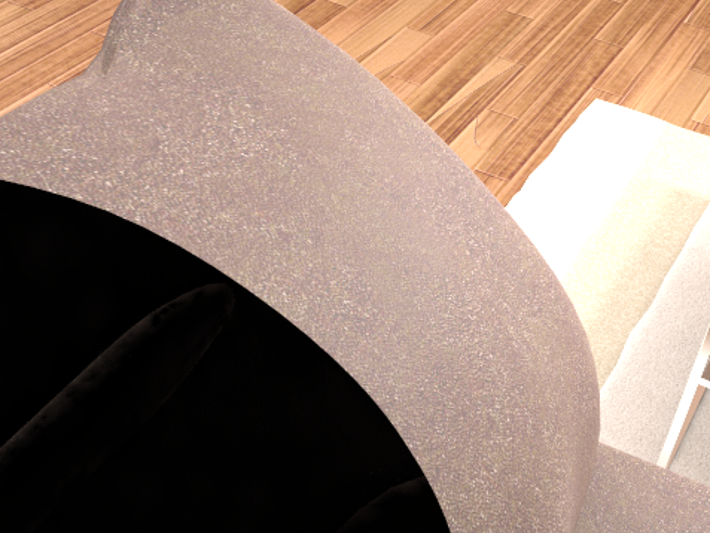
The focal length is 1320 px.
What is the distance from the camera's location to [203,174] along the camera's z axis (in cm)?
94

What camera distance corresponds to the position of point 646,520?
1.29 metres

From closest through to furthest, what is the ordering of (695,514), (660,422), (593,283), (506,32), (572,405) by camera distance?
(572,405) → (695,514) → (660,422) → (593,283) → (506,32)

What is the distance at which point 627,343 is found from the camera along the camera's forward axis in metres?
2.47

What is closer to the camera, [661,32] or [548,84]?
[548,84]

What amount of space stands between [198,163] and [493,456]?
297 mm

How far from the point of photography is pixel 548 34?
141 inches

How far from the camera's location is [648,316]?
8.37 feet

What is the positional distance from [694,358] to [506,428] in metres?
1.59

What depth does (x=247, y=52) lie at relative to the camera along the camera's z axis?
3.72ft

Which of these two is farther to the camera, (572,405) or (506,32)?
(506,32)

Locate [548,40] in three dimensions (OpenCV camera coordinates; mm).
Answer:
(512, -597, 3553)

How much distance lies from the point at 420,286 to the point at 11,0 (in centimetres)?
262

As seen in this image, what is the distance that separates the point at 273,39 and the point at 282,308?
0.38 meters

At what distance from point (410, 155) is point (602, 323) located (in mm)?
1481

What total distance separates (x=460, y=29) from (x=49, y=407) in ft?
8.79

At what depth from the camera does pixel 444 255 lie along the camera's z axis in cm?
102

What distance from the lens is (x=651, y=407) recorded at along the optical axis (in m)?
2.33

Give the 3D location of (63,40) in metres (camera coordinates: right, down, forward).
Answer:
(-0.71, -0.55, 3.19)

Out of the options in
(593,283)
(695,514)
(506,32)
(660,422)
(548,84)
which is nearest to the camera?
(695,514)

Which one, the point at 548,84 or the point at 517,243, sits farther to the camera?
the point at 548,84

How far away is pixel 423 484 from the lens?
1.29 meters

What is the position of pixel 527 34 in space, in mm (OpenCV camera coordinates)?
(459, -616, 3566)
